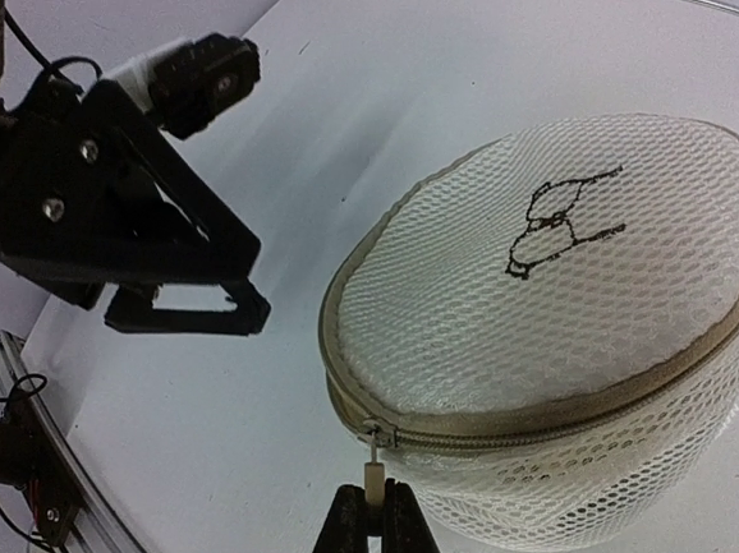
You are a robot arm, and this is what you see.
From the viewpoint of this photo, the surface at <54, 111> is 11.8 centimeters away.
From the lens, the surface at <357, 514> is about 7.9 centimeters away.
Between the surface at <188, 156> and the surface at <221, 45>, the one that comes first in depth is the surface at <221, 45>.
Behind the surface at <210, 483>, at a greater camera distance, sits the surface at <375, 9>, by 19.6 centimeters.
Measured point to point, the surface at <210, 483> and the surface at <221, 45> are 28.0 centimeters apart.
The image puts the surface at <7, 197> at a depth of 10.0 centimeters.
